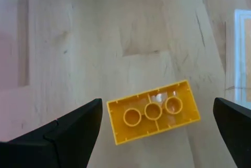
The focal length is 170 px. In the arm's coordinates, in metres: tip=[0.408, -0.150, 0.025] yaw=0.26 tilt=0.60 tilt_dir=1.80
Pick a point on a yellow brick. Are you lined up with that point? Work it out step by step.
Yellow brick: pixel (153, 111)
Going straight down, the gripper lands at: (157, 106)
Offset right in the picture ≈ -0.003 m
Offset up in the picture ≈ -0.002 m
Picture right, in the arm's axes = (cos(yaw), sin(yaw)) = (cos(0.26), sin(0.26)) = (0.966, 0.257)
Picture up, in the arm's axes = (-sin(yaw), cos(yaw)) = (-0.257, 0.966)
Move = offset right × picture right + offset up × picture up = -0.003 × (0.966, 0.257) + (-0.002) × (-0.257, 0.966) = (-0.002, -0.003) m
Goal = tip + move = (0.408, -0.150) + (-0.002, -0.003) = (0.406, -0.153) m
Distance to move = √((-0.002)² + (-0.003)²) = 0.004 m
Lined up (within 0.02 m)? 0.004 < 0.02, so yes
